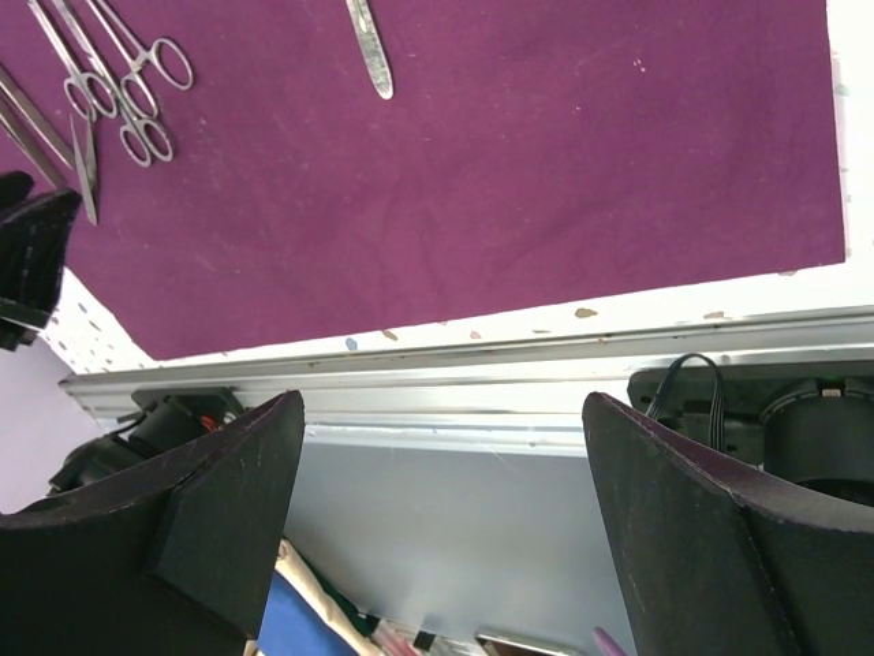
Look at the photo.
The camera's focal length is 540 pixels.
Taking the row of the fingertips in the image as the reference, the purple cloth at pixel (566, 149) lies above it.
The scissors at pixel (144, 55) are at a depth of 311 millimeters.
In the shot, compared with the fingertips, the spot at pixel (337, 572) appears lower.
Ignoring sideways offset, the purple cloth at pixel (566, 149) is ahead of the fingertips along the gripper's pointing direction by 143 millimeters.
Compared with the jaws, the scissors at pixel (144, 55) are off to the left.
